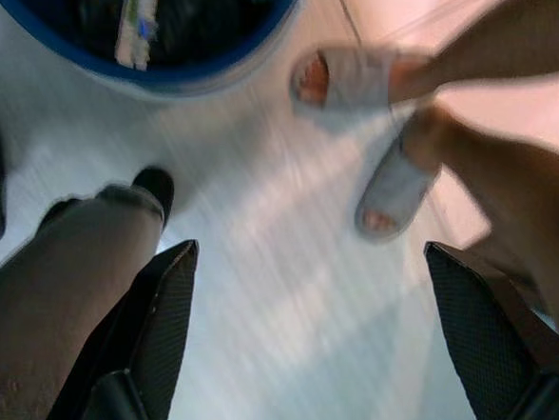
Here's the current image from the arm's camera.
The camera is separated from the spot at pixel <320, 325> by 67.7 centimeters.
The range from the camera to the spot at pixel <279, 380> is 69.2 centimeters.
In camera coordinates, the bin at pixel <147, 37> has a depth of 43.4 centimeters.
